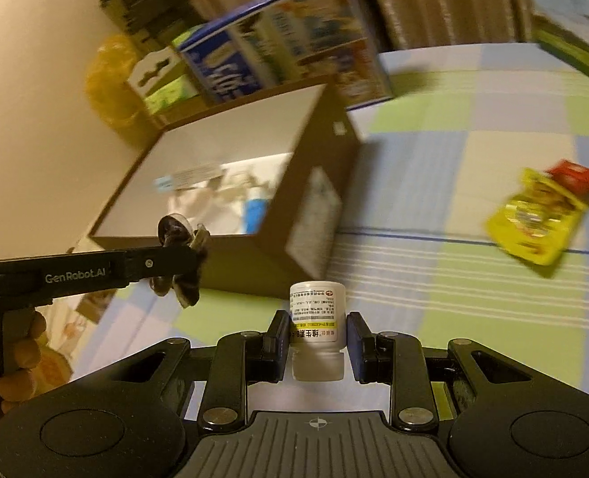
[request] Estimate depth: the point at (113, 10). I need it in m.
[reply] About 1.317 meters.
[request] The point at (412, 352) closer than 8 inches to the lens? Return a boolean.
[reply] true
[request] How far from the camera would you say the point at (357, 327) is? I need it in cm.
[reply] About 11.4 centimeters from the camera.
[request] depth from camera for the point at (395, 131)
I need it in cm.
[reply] 43.5 centimeters or so.
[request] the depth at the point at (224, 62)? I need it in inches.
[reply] Maybe 18.2 inches.
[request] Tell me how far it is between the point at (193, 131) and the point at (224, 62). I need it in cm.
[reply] Roughly 13.3 centimeters.
